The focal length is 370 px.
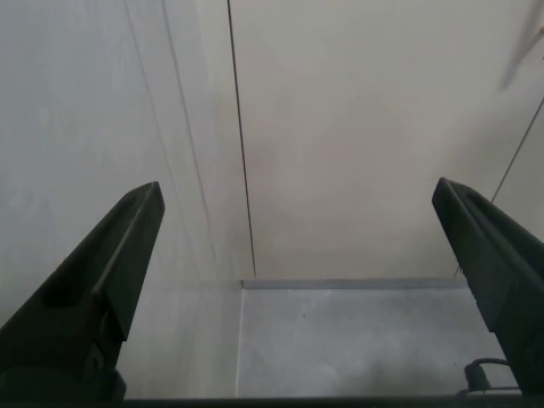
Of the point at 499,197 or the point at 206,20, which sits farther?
the point at 499,197

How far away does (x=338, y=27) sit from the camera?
38.6cm

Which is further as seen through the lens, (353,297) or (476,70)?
(353,297)

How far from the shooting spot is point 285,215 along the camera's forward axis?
56.8cm

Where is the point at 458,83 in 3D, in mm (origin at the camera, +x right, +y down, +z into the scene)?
(222, -144, 436)

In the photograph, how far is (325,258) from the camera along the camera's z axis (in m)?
0.65

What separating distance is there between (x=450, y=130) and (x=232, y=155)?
0.943 feet

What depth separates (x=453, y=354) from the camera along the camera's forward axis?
2.303 feet

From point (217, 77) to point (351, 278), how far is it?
450 mm

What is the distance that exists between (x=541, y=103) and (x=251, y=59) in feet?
1.21

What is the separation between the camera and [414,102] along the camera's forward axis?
450 millimetres

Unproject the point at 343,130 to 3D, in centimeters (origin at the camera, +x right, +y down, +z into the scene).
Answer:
(9.2, -9.4, 47.2)

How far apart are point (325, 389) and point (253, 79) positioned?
56.4cm

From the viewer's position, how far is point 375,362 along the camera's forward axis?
700 millimetres

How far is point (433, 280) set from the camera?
765mm

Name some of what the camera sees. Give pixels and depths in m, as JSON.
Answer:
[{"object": "pale cabinet door", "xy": [366, 135], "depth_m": 0.478}]

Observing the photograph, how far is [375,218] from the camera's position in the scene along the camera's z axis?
1.916ft
